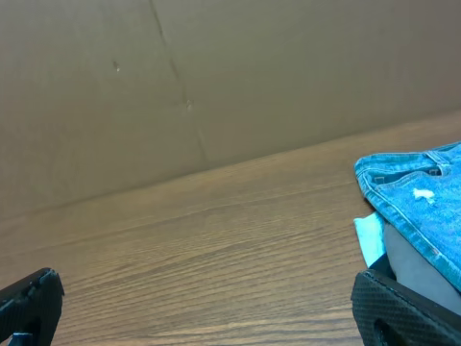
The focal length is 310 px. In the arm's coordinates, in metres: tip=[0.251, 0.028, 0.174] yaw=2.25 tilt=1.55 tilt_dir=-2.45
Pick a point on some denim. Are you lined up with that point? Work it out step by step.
Denim: at (441, 191)
Going straight down, the gripper lands: below the picture
Offset right in the picture ≈ 0.213 m
Offset up in the picture ≈ 0.221 m
Picture right, in the arm's axes = (cos(yaw), sin(yaw)) = (cos(2.25), sin(2.25)) = (-0.628, 0.778)
Picture up, in the arm's axes = (-sin(yaw), cos(yaw)) = (-0.778, -0.628)
Move = offset right × picture right + offset up × picture up = 0.213 × (-0.628, 0.778) + 0.221 × (-0.778, -0.628) = (-0.306, 0.027) m
Goal = tip + move = (0.251, 0.028) + (-0.306, 0.027) = (-0.055, 0.055) m
Distance to move = √((-0.306)² + 0.027²) = 0.307 m
Lined up (within 0.02 m)? 0.307 ≥ 0.02, so no
